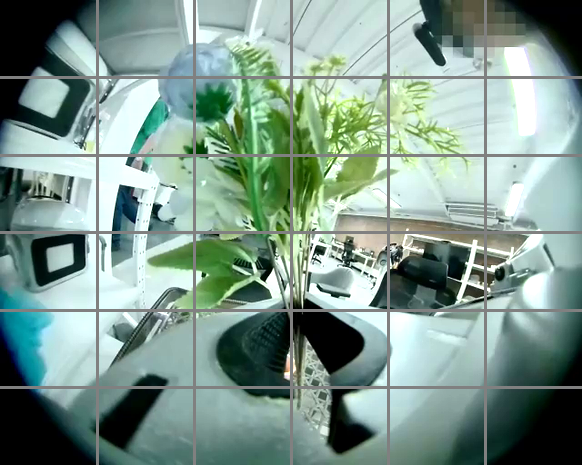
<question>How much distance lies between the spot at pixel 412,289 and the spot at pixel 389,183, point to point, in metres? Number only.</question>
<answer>3.40</answer>
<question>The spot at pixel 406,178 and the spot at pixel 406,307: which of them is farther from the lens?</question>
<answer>spot at pixel 406,178</answer>
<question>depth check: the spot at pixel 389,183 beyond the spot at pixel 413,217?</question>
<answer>No</answer>
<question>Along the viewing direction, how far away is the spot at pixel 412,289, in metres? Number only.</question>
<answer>0.70</answer>
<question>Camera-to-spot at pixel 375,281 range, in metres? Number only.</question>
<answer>3.79</answer>
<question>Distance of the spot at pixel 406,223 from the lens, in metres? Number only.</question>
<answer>4.05</answer>
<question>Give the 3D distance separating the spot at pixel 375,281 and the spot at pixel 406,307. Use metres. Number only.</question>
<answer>3.81</answer>
